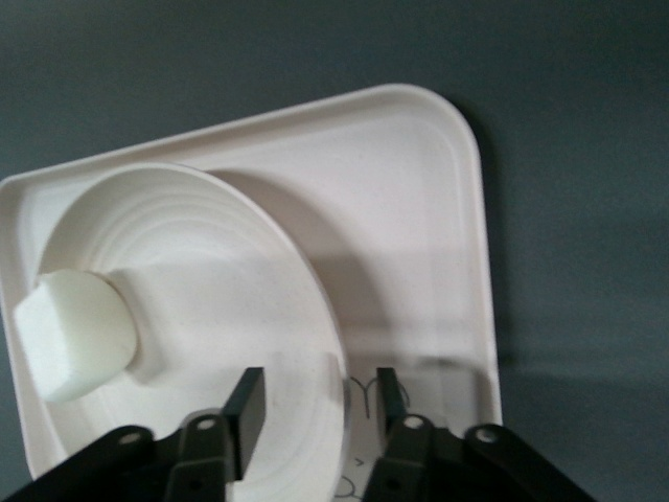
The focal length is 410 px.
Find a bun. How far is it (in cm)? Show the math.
Pixel: (75, 333)
Edge pixels: (56, 271), (95, 388)
Span in the image = sqrt((95 - 56)^2 + (388 - 271)^2) = 123 px
Physical span ≈ 6.1 cm
Distance = focal length * physical span / span in the image = 410 * 6.1 / 123 = 20.3 cm
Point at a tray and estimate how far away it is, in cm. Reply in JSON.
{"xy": [418, 209], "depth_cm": 16.5}
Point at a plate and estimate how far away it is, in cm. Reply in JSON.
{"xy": [209, 272], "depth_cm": 20.3}
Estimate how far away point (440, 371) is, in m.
0.17
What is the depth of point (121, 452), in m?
0.10
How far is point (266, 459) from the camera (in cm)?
20.0
